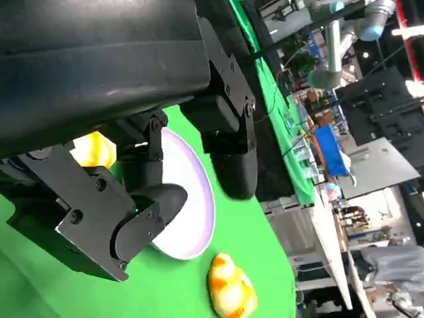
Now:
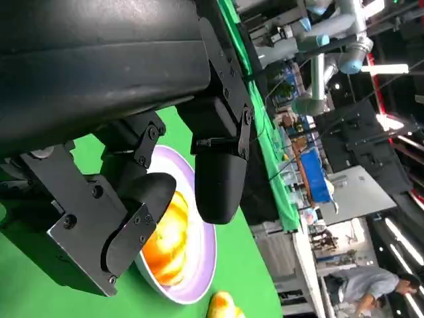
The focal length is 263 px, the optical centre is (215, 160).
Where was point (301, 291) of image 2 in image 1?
[321, 264]
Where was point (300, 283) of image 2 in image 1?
[320, 256]
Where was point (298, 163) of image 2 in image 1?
[312, 138]
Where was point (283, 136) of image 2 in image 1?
[301, 112]
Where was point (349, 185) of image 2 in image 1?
[371, 158]
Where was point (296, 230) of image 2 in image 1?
[312, 204]
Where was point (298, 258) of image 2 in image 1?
[316, 231]
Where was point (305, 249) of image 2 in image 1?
[326, 224]
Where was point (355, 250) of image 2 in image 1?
[389, 226]
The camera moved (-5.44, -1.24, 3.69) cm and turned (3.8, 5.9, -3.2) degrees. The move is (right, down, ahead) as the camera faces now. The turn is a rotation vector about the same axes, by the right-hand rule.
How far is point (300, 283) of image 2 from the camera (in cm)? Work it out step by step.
In image 1: (320, 256)
Lens distortion: small
Without the rotation = (320, 256) rotated by (-3.8, -5.9, 3.2) degrees = (286, 278)
Shift in x = 286 - 300 = -14 px
Pixels from centre = 286 - 215 = 71 px
Depth = (focal length · move right - pixels from centre · move ahead) / shift = (263 · (-5.44) - 71 · 3.69) / (-14) = (-1430.72 - 261.99) / (-14) = -1692.71 / (-14) = 120.9 cm
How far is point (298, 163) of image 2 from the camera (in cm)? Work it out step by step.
In image 1: (312, 138)
Lens distortion: small
Without the rotation = (312, 138) rotated by (-3.8, -5.9, 3.2) degrees = (283, 160)
Shift in x = 283 - 298 = -15 px
Pixels from centre = 283 - 215 = 68 px
Depth = (focal length · move right - pixels from centre · move ahead) / shift = (263 · (-5.44) - 68 · 3.69) / (-15) = (-1430.72 - 250.92) / (-15) = -1681.64 / (-15) = 112.1 cm
